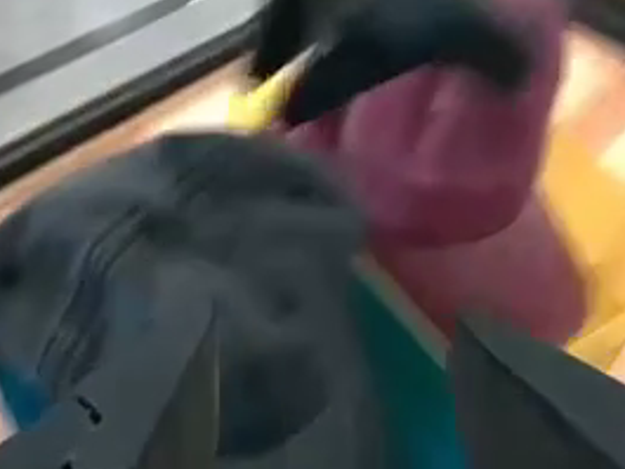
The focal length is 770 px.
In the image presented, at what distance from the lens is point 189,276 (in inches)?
12.16

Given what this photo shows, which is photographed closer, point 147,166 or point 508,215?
point 147,166

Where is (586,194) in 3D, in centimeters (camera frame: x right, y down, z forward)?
(19.8, -3.0, 56.5)

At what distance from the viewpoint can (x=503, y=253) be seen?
432mm

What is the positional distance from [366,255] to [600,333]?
163mm

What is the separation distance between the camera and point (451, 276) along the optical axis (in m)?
0.421

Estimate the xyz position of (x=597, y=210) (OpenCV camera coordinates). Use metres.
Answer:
(0.203, -0.017, 0.555)

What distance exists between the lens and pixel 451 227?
417 millimetres

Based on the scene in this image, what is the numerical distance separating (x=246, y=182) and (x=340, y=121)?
11.7 centimetres

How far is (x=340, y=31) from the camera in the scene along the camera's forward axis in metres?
0.291

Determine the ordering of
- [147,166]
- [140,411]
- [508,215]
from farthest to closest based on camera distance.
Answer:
[508,215] > [147,166] > [140,411]

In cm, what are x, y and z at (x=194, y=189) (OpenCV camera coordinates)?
(-5.2, -2.0, 33.4)

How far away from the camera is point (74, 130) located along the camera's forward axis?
532 mm

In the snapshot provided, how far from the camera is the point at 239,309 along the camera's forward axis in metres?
0.304

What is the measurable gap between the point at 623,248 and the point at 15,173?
0.417m

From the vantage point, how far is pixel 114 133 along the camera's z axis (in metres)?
0.547

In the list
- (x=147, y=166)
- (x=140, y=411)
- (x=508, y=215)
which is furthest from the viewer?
(x=508, y=215)

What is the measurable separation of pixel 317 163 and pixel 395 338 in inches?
3.97

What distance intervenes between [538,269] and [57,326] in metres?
0.270

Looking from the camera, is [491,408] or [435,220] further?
[435,220]

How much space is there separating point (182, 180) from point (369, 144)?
0.426 feet

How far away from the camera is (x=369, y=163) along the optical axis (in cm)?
42.5
